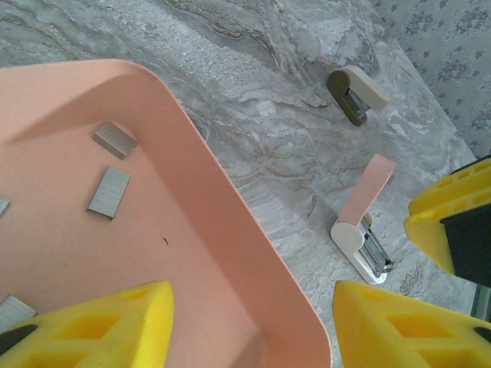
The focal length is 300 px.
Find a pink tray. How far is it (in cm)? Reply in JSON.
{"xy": [244, 313], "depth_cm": 17.1}
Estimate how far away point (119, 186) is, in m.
0.155
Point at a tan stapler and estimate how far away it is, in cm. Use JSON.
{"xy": [355, 91], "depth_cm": 32.1}
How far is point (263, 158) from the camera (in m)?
0.234
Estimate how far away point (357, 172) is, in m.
0.302
